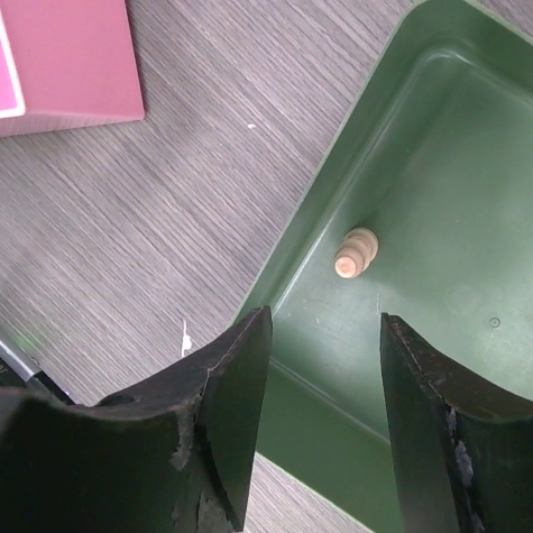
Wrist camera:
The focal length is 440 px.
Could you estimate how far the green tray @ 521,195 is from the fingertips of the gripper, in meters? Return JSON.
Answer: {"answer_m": 0.105}
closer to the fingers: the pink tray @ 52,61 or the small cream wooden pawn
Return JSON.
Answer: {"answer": "small cream wooden pawn"}
